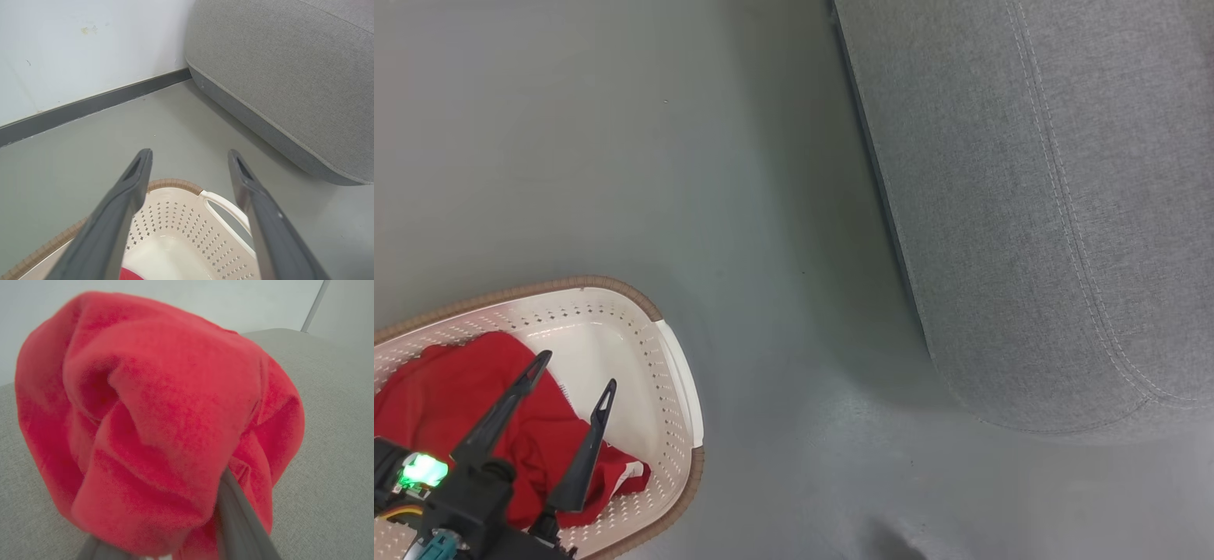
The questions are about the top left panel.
the spot at pixel column 63, row 77 vs the pale wall at column 36, row 47 closest: the pale wall at column 36, row 47
the spot at pixel column 233, row 99 z distance from camera: 472 millimetres
less depth (the spot at pixel column 82, row 172 vs the spot at pixel column 134, row 140): the spot at pixel column 82, row 172
the spot at pixel column 177, row 217 distance from viewpoint: 305 millimetres
estimated depth of the spot at pixel column 312, row 128: 353 millimetres
lens-to-spot at pixel column 203, row 195 distance: 247 millimetres
